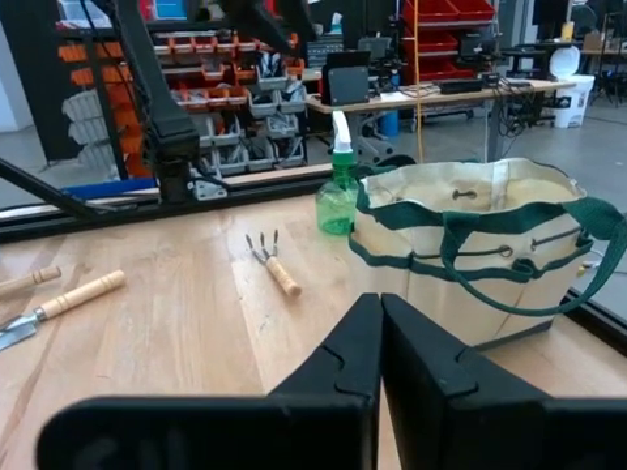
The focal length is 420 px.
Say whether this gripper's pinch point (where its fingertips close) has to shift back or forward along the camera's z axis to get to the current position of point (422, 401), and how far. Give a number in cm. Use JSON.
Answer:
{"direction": "back", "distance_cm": 4.5}

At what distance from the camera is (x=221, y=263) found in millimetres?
567

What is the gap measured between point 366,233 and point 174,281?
298 mm

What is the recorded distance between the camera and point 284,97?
2.298m

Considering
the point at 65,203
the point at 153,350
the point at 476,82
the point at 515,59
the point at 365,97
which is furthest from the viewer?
the point at 515,59

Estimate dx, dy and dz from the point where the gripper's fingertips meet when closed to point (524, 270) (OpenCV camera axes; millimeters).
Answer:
(133, 7, 177)

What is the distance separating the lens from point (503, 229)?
0.909 ft

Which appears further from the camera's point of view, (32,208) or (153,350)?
(32,208)

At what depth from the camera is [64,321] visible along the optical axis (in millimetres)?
466

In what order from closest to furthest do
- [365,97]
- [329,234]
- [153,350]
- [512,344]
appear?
[512,344], [153,350], [329,234], [365,97]

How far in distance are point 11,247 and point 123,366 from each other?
15.88 inches

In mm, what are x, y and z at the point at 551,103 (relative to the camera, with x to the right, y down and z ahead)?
(2476, -1361, 4176)

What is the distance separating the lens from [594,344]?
36.4 cm

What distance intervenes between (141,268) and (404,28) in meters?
4.262

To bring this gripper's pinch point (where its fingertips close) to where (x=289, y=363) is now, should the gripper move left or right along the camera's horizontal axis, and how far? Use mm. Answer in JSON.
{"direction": "left", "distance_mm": 37}

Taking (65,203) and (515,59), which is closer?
(65,203)

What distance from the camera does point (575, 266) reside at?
0.970 ft

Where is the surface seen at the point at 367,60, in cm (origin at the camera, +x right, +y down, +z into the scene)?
(30.8, -97.7, 232.2)

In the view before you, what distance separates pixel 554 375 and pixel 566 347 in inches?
1.60

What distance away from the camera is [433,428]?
0.059 meters

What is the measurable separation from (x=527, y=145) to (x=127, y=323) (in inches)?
168.74

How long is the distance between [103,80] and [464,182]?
254.0 centimetres

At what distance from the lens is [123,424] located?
0.034 meters

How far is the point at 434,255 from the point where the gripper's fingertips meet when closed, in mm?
201

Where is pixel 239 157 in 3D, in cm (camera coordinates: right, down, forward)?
(-41.3, -44.0, 239.4)

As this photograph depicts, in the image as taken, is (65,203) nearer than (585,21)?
Yes

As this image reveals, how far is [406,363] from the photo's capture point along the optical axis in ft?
0.237
